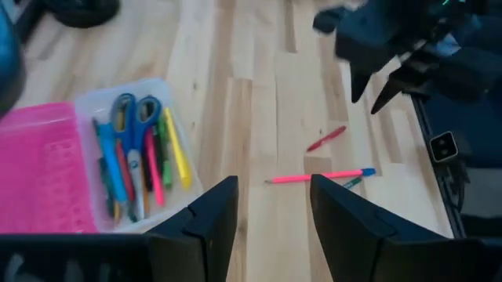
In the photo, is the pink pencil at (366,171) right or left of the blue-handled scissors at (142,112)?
right

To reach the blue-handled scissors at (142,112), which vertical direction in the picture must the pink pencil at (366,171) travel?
up

